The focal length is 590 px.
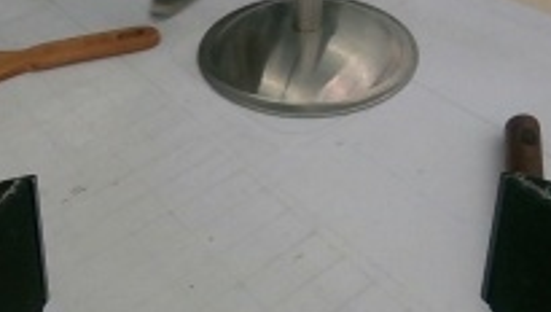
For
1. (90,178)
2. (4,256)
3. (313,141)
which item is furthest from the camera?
(313,141)

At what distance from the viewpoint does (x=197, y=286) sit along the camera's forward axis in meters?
0.268

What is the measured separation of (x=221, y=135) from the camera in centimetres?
34.6

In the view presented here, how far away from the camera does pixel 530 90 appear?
1.233ft

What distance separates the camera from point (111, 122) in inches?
14.05

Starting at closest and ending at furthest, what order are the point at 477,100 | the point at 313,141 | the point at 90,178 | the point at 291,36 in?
the point at 90,178 → the point at 313,141 → the point at 477,100 → the point at 291,36

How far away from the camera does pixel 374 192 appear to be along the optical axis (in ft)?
1.026

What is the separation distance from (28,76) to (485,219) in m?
0.303

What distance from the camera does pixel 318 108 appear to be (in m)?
0.358

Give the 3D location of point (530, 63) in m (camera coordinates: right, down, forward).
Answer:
(0.160, -0.058, 0.396)

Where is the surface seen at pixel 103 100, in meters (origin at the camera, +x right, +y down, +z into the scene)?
(-0.113, -0.036, 0.373)

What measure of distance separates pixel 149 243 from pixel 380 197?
121 millimetres

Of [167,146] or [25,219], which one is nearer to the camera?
[25,219]

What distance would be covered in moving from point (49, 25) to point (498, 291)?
1.399ft

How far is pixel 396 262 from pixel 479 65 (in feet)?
0.570

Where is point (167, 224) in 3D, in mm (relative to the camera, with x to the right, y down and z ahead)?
(-56, 35, 295)

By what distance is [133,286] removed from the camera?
26.7 cm

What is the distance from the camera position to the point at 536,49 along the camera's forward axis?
408 millimetres

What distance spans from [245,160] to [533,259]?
0.249 meters

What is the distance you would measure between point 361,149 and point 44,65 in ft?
0.741

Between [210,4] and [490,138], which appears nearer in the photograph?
[490,138]

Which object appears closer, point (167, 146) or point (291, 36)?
point (167, 146)

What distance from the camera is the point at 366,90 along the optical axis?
0.369 metres
